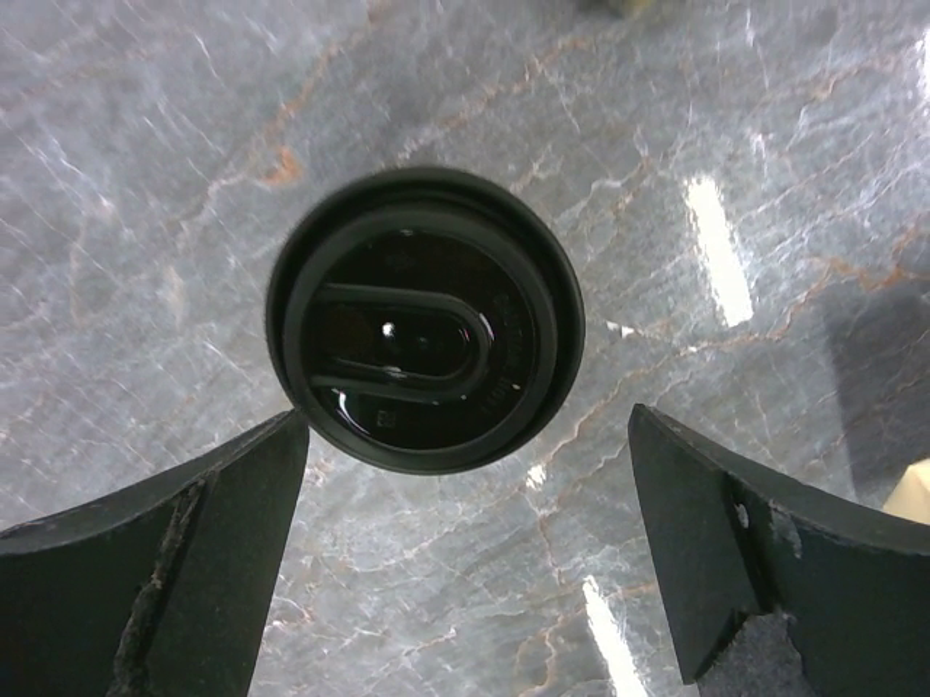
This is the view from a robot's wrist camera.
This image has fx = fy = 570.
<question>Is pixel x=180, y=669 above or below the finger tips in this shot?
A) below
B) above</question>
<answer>A) below</answer>
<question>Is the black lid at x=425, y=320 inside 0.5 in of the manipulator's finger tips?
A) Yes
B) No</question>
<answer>B) No</answer>
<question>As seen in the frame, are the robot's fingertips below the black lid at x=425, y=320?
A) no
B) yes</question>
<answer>B) yes</answer>
